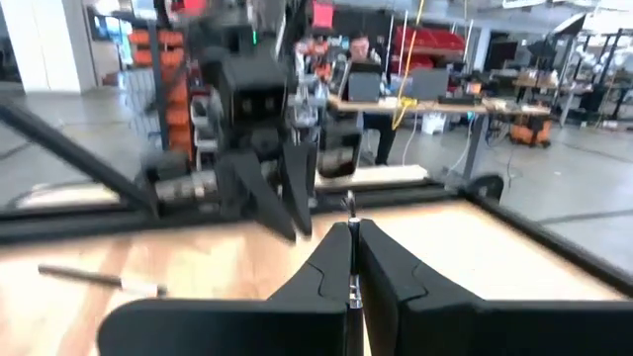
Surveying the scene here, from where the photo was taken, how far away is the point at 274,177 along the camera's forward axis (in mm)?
271

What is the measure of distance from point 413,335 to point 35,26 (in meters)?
5.51

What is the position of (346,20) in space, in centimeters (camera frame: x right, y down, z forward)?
(34.7, -191.8, 383.3)

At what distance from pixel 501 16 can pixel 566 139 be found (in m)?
2.23

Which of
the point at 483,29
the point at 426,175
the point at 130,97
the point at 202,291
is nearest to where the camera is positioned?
the point at 202,291

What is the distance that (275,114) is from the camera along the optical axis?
0.27 meters

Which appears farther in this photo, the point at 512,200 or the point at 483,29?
the point at 483,29

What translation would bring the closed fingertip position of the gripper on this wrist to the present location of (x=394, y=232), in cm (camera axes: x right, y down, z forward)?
(10.1, 6.1, 35.8)

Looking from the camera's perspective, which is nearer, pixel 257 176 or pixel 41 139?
pixel 257 176

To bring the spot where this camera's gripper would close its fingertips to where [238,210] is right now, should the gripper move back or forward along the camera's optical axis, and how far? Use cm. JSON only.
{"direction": "forward", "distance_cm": 14.9}

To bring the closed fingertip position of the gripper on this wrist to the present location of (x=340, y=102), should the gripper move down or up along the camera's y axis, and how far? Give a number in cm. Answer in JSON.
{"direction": "up", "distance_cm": 54.0}

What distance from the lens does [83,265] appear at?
1.173 ft

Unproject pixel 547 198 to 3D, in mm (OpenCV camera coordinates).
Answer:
(2136, 180, 2938)

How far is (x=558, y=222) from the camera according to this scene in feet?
8.23

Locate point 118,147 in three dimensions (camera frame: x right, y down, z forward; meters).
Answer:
(-1.863, -0.290, 2.948)

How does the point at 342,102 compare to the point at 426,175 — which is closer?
the point at 426,175

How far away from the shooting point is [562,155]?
4.27m

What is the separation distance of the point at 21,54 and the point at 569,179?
21.857 feet

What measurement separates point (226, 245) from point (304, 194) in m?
0.21

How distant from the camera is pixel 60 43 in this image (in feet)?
13.09

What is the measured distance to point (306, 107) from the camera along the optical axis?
2075 millimetres

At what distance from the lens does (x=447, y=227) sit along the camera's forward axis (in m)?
0.49

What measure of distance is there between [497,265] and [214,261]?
35.6 centimetres

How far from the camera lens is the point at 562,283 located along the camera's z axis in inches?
14.97

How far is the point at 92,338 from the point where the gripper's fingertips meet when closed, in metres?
0.29

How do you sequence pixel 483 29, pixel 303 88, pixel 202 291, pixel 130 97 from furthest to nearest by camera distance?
pixel 483 29 > pixel 130 97 > pixel 303 88 > pixel 202 291

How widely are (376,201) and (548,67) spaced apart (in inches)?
228.03
